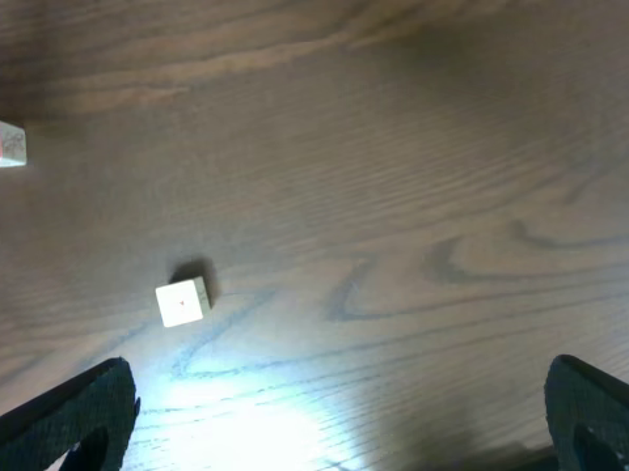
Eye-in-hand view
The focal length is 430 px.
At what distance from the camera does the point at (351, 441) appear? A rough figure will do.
14 in.
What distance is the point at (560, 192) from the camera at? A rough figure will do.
14 in.
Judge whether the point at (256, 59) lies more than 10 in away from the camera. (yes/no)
Yes.
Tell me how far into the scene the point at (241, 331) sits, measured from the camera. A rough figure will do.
14 in.
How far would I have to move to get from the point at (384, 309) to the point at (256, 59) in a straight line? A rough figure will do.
9 in.
